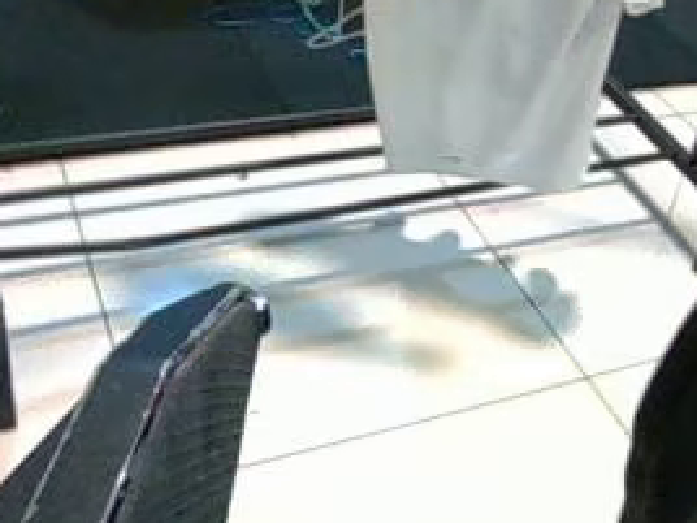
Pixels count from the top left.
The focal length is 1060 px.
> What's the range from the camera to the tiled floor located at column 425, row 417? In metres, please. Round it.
1.3
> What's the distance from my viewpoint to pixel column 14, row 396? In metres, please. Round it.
1.2
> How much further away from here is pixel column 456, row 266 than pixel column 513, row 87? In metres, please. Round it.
0.3
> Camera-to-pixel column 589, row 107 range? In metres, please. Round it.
1.3
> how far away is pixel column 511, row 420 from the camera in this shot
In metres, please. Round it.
1.3
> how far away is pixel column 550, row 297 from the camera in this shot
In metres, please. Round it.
1.5
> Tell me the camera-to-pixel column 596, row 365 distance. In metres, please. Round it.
1.4
